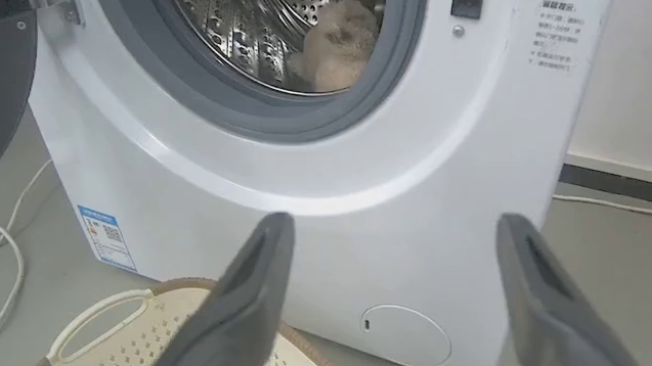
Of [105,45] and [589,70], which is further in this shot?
[105,45]

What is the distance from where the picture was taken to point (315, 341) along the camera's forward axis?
692 mm

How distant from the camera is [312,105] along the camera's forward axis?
20.48 inches

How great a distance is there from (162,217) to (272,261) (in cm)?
60.2

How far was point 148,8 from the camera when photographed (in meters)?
0.553

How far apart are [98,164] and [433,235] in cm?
43.1

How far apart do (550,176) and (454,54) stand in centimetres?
12.5

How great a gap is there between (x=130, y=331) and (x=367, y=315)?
0.270 meters

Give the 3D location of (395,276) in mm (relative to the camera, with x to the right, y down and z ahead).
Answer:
(76, 102, 537)

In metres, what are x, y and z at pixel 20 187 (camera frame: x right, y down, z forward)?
(-0.594, 0.010, 1.039)

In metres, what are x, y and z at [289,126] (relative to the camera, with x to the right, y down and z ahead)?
(-0.036, -0.056, 0.508)

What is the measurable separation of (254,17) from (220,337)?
31.67 inches

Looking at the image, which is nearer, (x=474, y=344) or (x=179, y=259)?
(x=474, y=344)

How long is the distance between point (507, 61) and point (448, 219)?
0.531 feet

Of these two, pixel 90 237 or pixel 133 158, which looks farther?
pixel 90 237

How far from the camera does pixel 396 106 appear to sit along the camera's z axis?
17.46 inches

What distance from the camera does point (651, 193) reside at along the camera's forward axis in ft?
2.907

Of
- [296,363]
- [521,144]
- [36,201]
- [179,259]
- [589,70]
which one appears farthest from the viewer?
[36,201]

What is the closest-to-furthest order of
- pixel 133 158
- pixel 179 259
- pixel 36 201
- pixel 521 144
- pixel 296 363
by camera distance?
pixel 521 144 → pixel 296 363 → pixel 133 158 → pixel 179 259 → pixel 36 201

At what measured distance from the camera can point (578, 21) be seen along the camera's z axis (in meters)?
0.321

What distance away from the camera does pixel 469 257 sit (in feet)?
1.563

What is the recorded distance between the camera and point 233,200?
58.4cm

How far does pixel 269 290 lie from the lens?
0.294 ft
